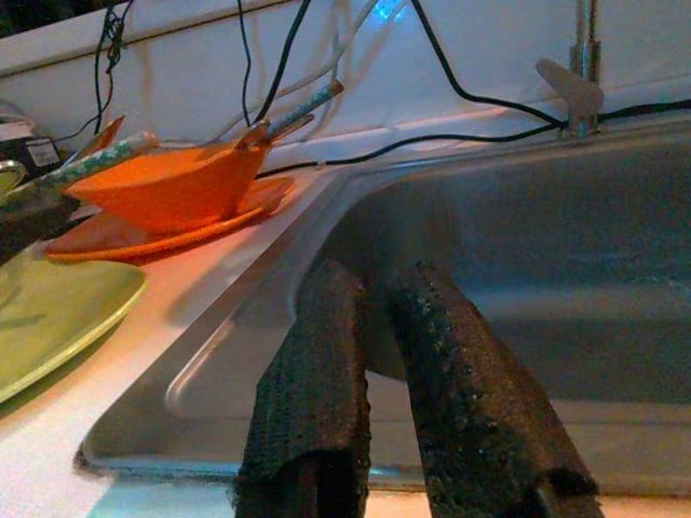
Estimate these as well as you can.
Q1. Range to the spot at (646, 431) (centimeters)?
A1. 10.0 centimeters, roughly.

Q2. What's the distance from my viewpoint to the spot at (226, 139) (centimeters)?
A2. Depth: 54.2 centimeters.

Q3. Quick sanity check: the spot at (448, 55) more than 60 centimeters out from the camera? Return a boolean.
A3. false

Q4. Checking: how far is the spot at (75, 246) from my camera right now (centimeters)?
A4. Maybe 34.3 centimeters.

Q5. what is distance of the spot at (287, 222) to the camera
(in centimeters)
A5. 33.5 centimeters.

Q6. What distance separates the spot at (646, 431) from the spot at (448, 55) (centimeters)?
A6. 43.6 centimeters

